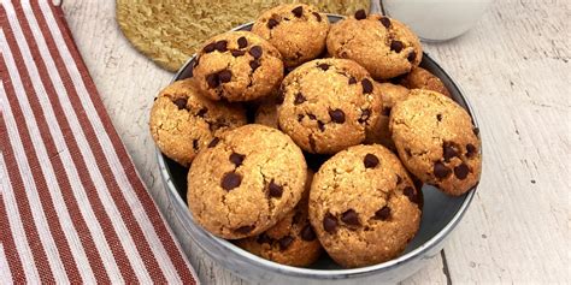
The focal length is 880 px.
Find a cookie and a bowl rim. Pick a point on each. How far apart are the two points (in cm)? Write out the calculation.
Cookie: pixel (364, 206), depth: about 44.8 cm
Bowl rim: pixel (310, 271), depth: about 44.0 cm
Gap across the image: about 4.2 cm
Depth gap = 44.8 - 44.0 = 0.8 cm
Total distance = sqrt(gap across the image^2 + depth gap^2) = sqrt(4.2^2 + 0.8^2) = 4.3 cm
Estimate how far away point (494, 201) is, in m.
0.574
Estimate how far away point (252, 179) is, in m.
0.447
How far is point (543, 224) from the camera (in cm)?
56.1
